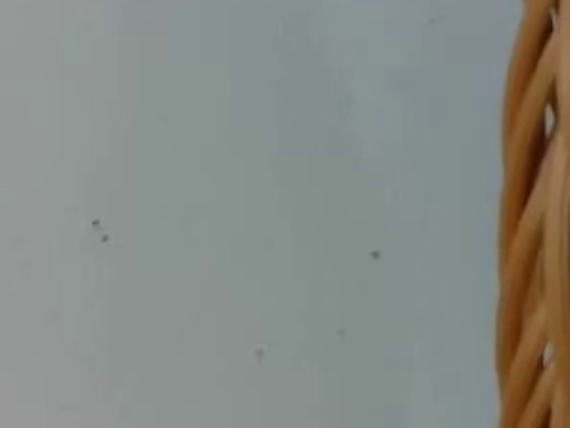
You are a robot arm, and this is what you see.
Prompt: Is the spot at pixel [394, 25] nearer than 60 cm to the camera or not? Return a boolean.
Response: true

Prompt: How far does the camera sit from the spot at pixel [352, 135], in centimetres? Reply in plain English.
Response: The estimated depth of the spot at pixel [352, 135] from the camera is 36.5 cm.

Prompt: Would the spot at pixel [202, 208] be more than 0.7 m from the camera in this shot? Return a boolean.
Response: false

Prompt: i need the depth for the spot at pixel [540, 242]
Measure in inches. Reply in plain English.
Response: In camera coordinates, the spot at pixel [540, 242] has a depth of 4.7 in.

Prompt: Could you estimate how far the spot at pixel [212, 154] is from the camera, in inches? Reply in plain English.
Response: The camera is separated from the spot at pixel [212, 154] by 13.4 in.

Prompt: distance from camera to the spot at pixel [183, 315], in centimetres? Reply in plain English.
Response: The camera is separated from the spot at pixel [183, 315] by 33.2 cm.

